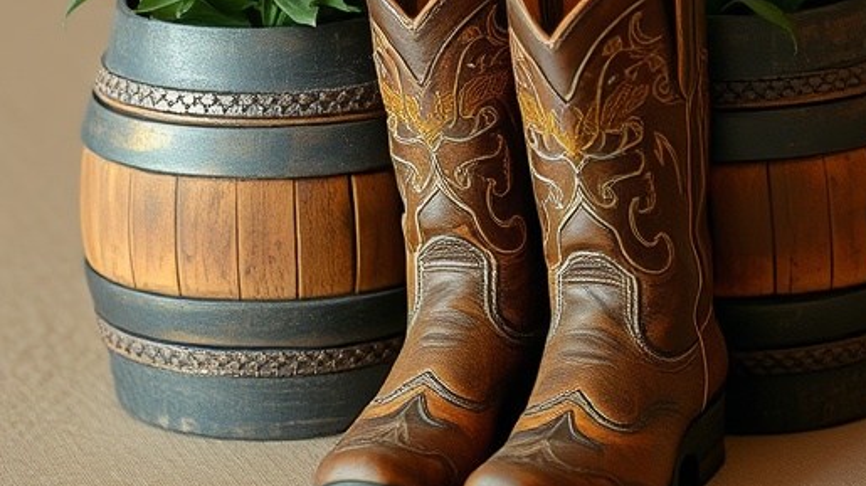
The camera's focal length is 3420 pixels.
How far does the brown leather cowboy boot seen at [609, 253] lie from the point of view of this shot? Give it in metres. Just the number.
1.45
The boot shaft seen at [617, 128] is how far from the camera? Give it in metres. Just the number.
1.44
